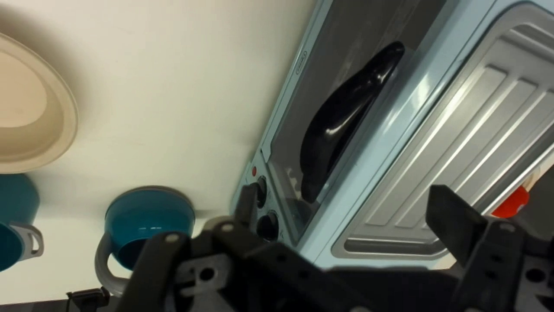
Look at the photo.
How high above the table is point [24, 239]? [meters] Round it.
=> 0.08 metres
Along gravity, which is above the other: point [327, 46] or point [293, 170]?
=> point [293, 170]
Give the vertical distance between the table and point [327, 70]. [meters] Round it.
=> 0.04 metres
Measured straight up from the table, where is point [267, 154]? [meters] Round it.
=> 0.06 metres
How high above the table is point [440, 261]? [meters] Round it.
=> 0.21 metres
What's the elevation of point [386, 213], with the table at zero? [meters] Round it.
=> 0.20 metres
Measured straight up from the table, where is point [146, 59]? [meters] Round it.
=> 0.00 metres
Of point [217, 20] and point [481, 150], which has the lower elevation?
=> point [217, 20]
